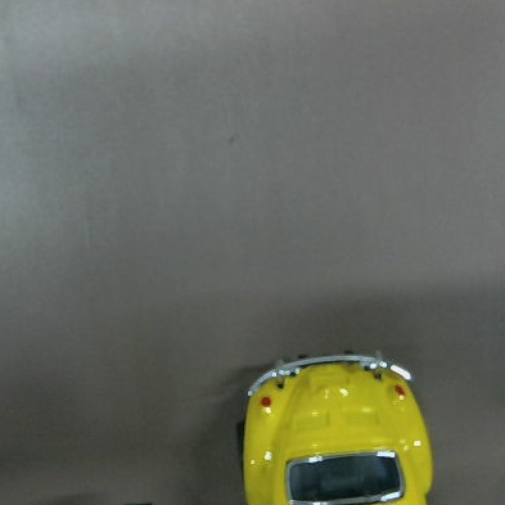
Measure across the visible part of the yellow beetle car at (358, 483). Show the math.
Actual size ~ 4.4 cm
Opposite edges: (244, 485), (431, 483)
Size in pixels = sqrt((431 - 244)**2 + (485 - 483)**2) = 187 px
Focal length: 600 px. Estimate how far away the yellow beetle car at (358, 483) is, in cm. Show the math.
Depth = focal length * actual size / size in pixels = 600 * 4.4 / 187 = 14.1 cm
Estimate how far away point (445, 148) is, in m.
0.157
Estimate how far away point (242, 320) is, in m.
0.162
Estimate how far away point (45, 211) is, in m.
0.156
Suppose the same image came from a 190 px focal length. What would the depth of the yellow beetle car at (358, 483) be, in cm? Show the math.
Depth = focal length * actual size / size in pixels = 190 * 4.4 / 187 = 4.5 cm
